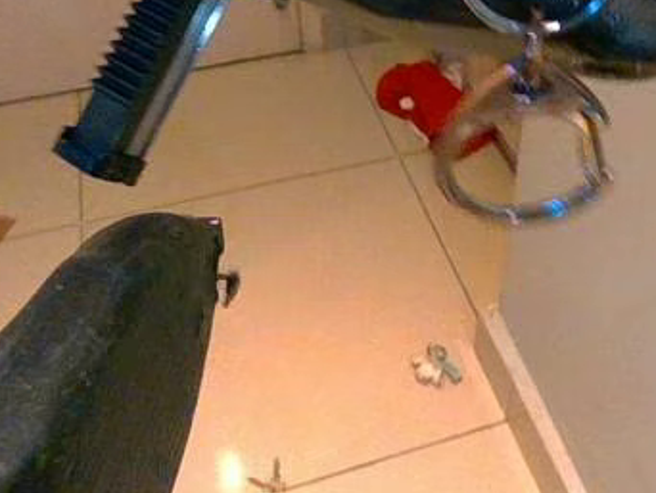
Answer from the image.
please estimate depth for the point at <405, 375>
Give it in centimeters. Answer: 104.8 cm
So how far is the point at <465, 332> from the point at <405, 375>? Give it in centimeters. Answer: 10.2 cm
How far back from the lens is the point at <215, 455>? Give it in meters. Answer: 1.025 m
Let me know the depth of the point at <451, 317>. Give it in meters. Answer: 1.090 m
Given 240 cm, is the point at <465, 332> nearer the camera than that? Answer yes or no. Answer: yes
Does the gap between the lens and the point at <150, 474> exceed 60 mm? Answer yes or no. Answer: yes
